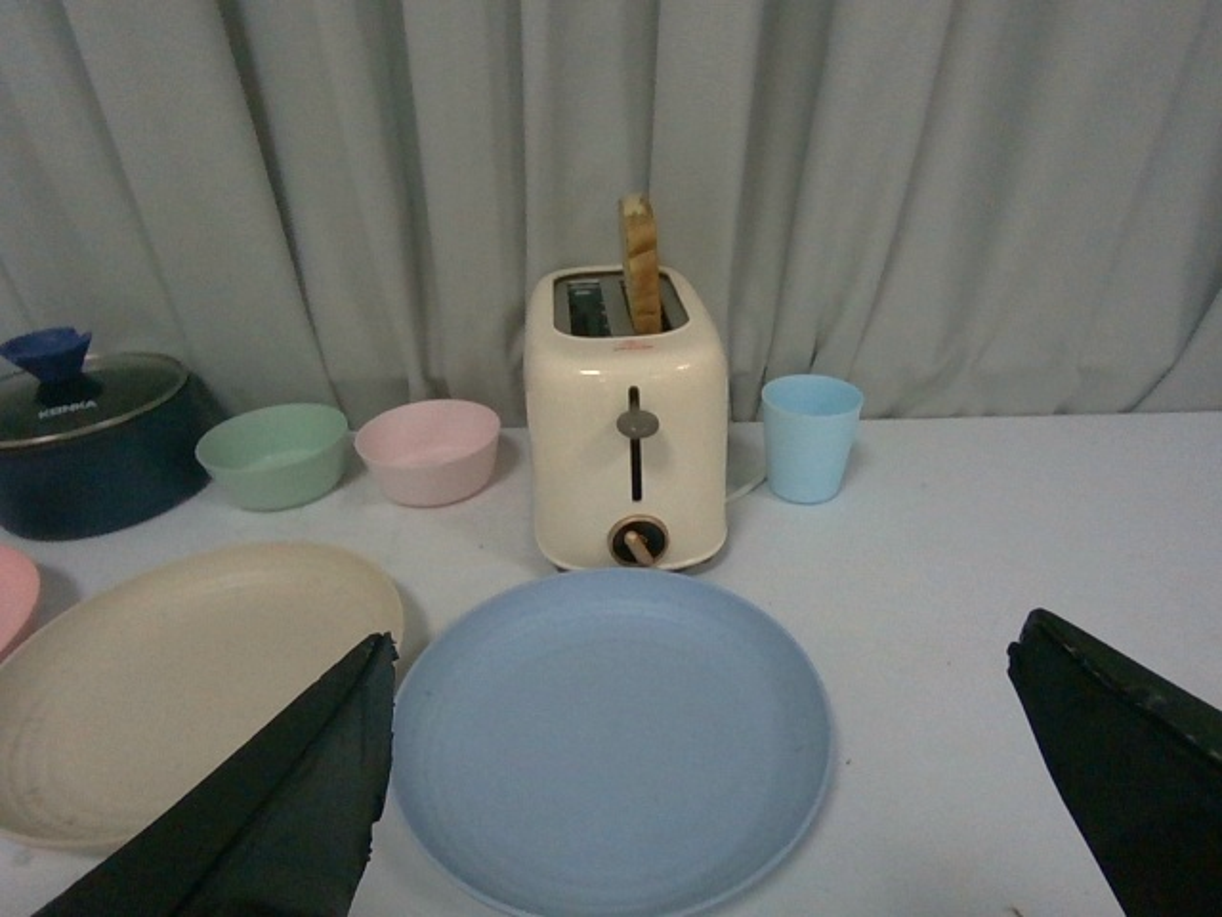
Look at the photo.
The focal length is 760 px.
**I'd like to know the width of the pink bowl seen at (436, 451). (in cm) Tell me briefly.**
11.3 cm

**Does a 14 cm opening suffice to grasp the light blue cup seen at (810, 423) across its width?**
Yes.

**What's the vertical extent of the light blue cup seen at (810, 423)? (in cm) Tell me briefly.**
It's 8.3 cm tall.

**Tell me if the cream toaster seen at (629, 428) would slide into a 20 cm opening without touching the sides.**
Yes.

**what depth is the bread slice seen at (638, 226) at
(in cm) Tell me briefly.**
It's 48.9 cm away.

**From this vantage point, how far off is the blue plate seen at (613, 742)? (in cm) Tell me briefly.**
Estimated at 40.4 cm.

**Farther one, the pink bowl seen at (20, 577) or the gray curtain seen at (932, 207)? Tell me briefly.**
I'd go with the gray curtain.

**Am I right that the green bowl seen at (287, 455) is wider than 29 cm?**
No.

